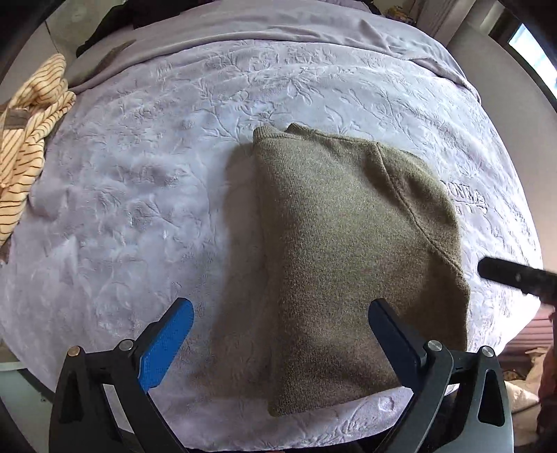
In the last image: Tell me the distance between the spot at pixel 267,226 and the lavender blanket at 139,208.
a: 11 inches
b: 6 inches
b
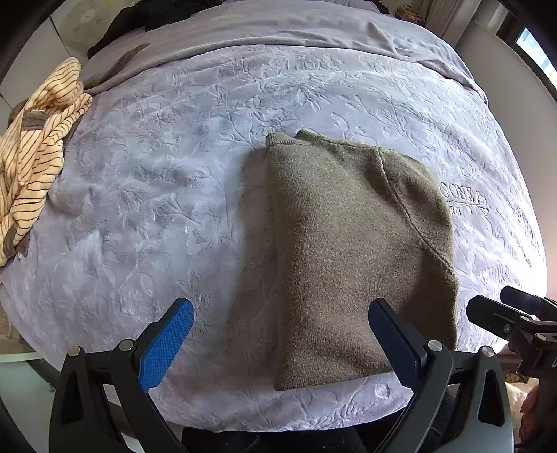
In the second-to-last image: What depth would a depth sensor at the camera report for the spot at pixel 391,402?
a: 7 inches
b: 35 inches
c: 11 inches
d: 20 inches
a
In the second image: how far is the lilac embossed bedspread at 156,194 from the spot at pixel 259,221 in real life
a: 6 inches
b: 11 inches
a
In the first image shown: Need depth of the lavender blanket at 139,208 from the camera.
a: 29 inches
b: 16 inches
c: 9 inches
c
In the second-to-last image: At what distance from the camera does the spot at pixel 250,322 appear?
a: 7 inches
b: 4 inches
a
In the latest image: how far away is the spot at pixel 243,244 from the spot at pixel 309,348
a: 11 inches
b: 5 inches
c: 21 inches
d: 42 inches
b
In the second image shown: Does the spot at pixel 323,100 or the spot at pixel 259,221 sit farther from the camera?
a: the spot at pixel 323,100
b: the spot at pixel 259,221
a
